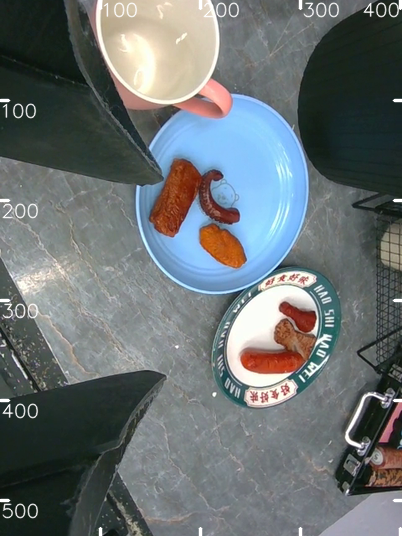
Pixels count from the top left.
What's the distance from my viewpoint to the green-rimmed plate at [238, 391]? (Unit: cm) Around 46.7 centimeters.
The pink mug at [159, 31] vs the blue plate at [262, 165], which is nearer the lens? The pink mug.
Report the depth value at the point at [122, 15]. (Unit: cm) Around 27.8 centimeters.
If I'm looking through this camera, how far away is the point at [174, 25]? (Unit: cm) Around 26.9 centimeters.
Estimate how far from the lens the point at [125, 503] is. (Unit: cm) Around 46.6 centimeters.
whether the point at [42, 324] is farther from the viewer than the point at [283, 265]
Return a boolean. False
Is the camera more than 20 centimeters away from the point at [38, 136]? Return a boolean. False
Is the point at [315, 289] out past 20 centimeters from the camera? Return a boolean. True
